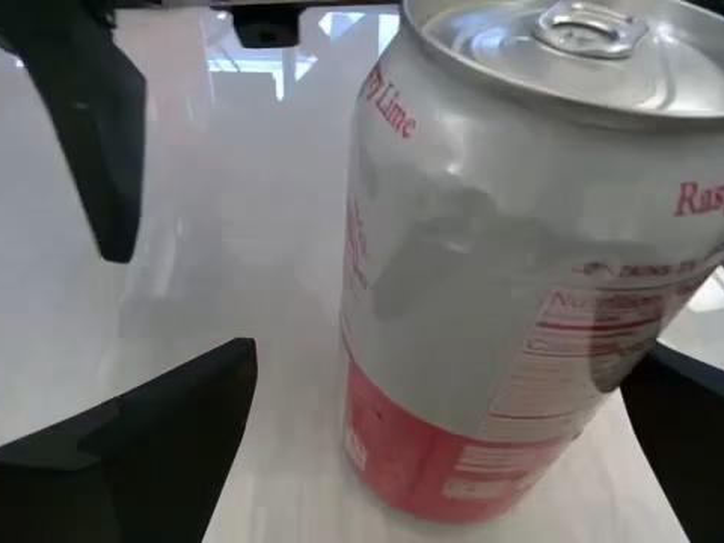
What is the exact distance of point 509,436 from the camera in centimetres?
9.0

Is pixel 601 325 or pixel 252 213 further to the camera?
pixel 252 213

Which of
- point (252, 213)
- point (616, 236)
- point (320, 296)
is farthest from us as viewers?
point (252, 213)

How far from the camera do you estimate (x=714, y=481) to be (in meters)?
0.074

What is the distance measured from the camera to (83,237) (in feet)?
0.651

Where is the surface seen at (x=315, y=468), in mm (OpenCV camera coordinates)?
(-13, 57, 140)

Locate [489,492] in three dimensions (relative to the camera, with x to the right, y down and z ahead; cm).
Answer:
(2.8, 4.9, 10.7)

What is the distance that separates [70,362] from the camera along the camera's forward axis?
0.522ft

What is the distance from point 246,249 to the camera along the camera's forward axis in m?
0.200

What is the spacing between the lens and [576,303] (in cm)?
6.6

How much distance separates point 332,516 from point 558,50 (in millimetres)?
122

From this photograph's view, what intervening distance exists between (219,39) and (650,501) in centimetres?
35.0

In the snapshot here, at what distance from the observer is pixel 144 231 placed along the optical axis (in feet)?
0.668

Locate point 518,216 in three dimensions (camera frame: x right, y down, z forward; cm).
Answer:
(2.0, -0.7, 6.2)

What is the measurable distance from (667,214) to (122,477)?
3.04 inches

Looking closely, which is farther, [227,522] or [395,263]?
[227,522]

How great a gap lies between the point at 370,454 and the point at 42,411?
10.4cm

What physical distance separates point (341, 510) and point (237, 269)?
0.099 metres

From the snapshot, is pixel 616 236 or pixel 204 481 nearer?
pixel 616 236

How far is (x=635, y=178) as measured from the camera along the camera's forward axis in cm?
6.0

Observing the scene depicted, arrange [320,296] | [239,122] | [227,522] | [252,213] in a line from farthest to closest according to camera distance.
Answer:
[239,122] → [252,213] → [320,296] → [227,522]

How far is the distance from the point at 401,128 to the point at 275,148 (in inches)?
7.63

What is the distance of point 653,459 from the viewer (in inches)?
3.51
